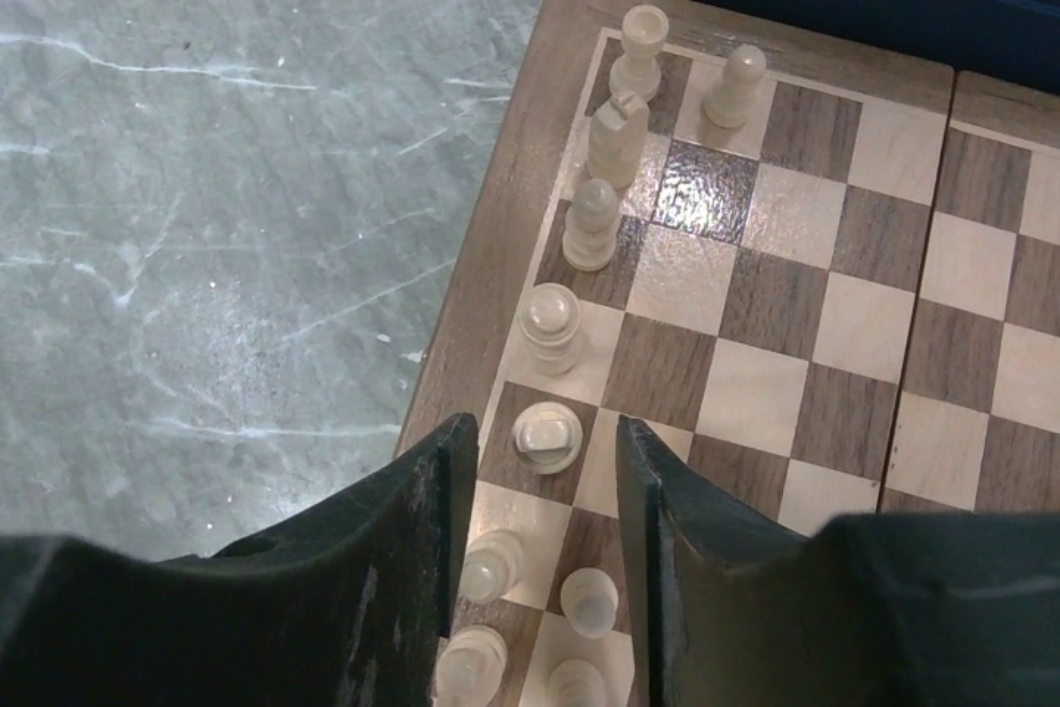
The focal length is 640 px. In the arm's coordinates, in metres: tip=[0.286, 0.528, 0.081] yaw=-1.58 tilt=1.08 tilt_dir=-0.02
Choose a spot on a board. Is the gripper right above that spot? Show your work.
Board: at (1006, 445)
Spot straight below the gripper: (546, 440)
Offset right in the image ≈ 0.141 m
Offset up in the image ≈ -0.001 m
Image right, in the arm's axes = (cos(yaw), sin(yaw)) = (cos(-1.58), sin(-1.58)) = (-0.009, -1.000)
Image up, in the arm's axes = (-sin(yaw), cos(yaw)) = (1.000, -0.009)
Move = offset right · image right + offset up · image up = 0.141 · (-0.009, -1.000) + (-0.001) · (1.000, -0.009) = (-0.002, -0.141) m
Goal = tip + move = (0.286, 0.528) + (-0.002, -0.141) = (0.284, 0.387) m
Length of the move = √((-0.002)² + (-0.141)²) = 0.141 m
Lined up (within 0.02 m)? 0.141 ≥ 0.02, so no
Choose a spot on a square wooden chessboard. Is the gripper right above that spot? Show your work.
Square wooden chessboard: at (854, 342)
Spot straight below the gripper: (546, 440)
Offset right in the image ≈ 0.096 m
Offset up in the image ≈ 0.032 m
Image right, in the arm's axes = (cos(yaw), sin(yaw)) = (cos(-1.58), sin(-1.58)) = (-0.009, -1.000)
Image up, in the arm's axes = (-sin(yaw), cos(yaw)) = (1.000, -0.009)
Move = offset right · image right + offset up · image up = 0.096 · (-0.009, -1.000) + 0.032 · (1.000, -0.009) = (0.031, -0.096) m
Goal = tip + move = (0.286, 0.528) + (0.031, -0.096) = (0.317, 0.432) m
Length of the move = √(0.031² + (-0.096)²) = 0.101 m
Lined up (within 0.02 m)? 0.101 ≥ 0.02, so no
